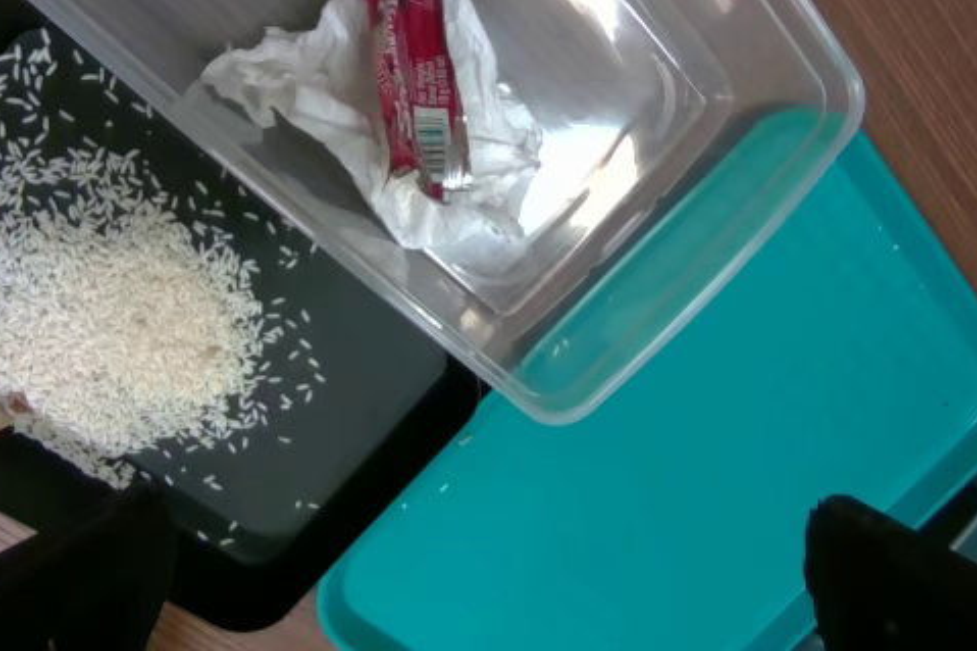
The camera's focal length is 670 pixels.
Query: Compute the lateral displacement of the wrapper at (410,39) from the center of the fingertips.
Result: Left by 3.5 cm.
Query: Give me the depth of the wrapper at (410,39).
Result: 27.4 cm.
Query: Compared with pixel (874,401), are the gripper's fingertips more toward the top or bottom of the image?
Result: Bottom.
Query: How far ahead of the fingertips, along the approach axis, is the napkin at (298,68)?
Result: 20.3 cm.
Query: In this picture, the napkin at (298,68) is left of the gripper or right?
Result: Left.
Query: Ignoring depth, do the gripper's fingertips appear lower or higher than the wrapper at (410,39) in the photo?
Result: Lower.
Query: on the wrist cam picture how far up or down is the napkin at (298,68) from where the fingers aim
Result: Up by 3.4 cm.
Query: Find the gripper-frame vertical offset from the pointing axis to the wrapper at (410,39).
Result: Up by 4.3 cm.
